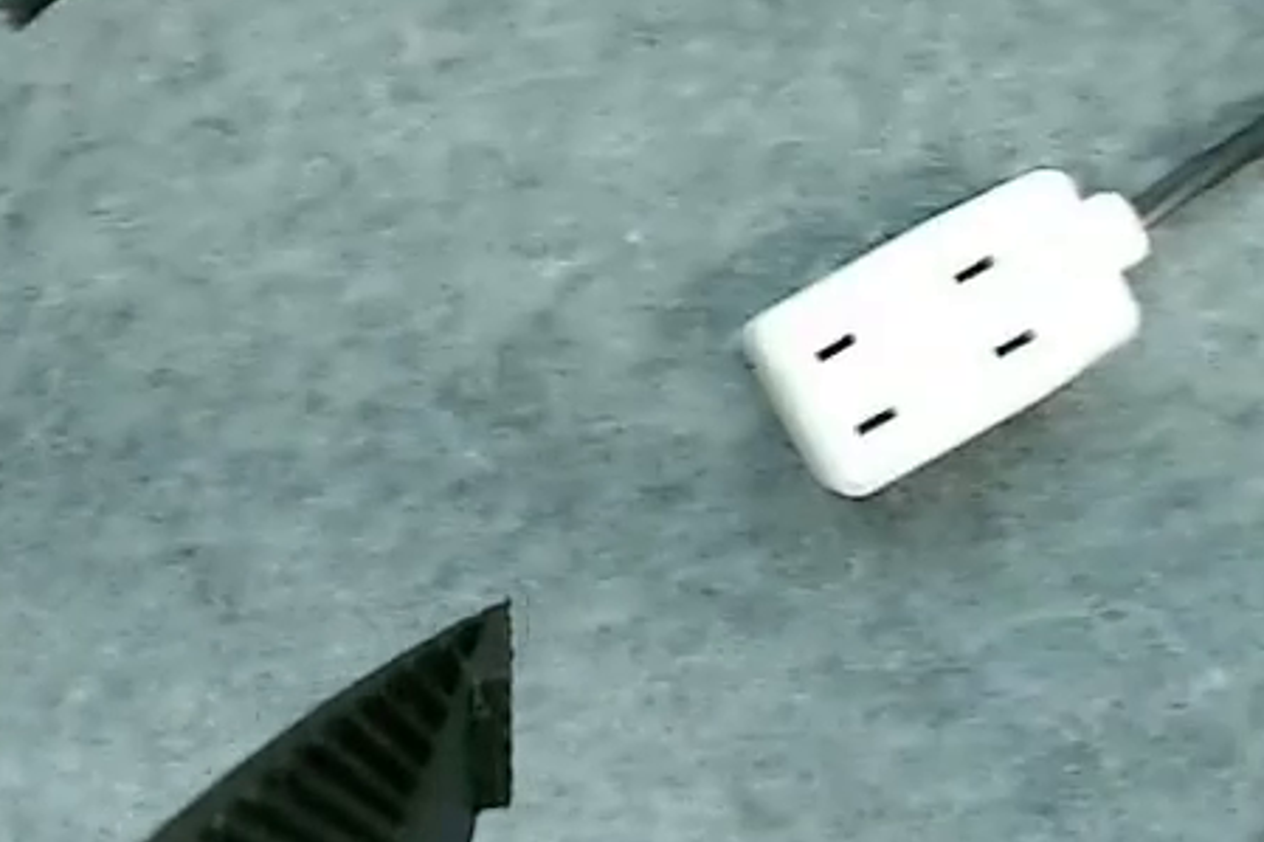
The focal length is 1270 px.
The camera sees the white plug at <981, 311> at a depth of 17.6cm.
The estimated length of the white plug at <981, 311> is 5.8cm.
To grasp the white plug at <981, 311>, the gripper must open about 2.9cm.
